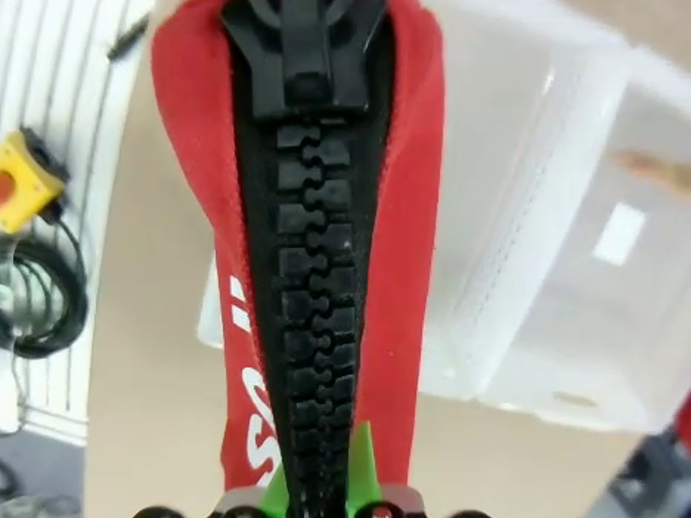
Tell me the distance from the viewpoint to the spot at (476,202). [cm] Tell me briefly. The range from the camera to the spot at (476,202) is 40.1 centimetres.
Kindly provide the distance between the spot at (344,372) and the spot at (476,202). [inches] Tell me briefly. Going straight from the spot at (344,372) to the spot at (476,202) covers 12.9 inches.
